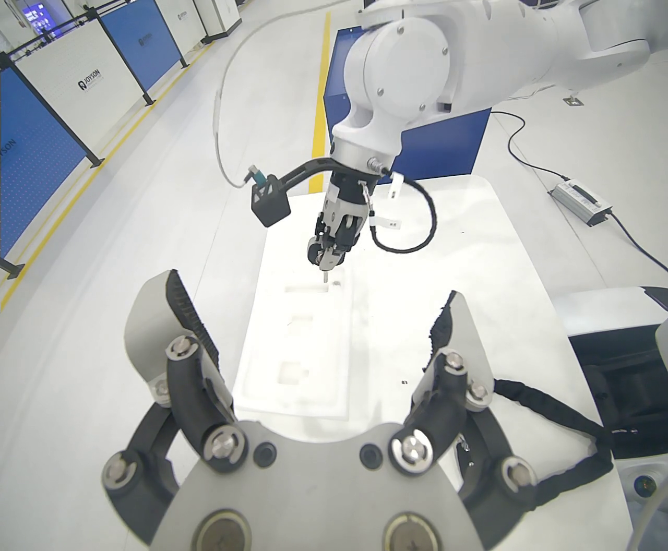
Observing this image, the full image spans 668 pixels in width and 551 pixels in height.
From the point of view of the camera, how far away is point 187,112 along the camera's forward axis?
2.859 metres

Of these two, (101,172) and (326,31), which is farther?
(326,31)

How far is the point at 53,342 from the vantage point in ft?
4.612

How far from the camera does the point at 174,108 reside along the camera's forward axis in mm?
3058

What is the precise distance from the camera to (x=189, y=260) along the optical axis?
60.82 inches

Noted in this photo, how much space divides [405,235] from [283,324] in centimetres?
34.9

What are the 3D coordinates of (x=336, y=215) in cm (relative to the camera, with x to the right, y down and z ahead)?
(2.0, -7.8, 30.4)

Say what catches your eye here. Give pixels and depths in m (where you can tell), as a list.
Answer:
- tray [272,334]: 0.483 m
- power brick [582,201]: 1.146 m
- chain [553,412]
- key [325,275]

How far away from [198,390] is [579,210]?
1.764 m

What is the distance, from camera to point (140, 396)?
113.7cm

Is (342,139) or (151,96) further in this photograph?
(151,96)

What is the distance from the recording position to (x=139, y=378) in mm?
1186

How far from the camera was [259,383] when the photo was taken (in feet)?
1.418

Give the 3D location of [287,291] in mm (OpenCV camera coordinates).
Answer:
(-69, 26, 535)

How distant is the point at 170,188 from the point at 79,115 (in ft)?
5.636

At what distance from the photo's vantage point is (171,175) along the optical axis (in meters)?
2.146

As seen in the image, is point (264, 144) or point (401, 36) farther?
point (264, 144)

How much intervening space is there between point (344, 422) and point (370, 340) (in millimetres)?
147
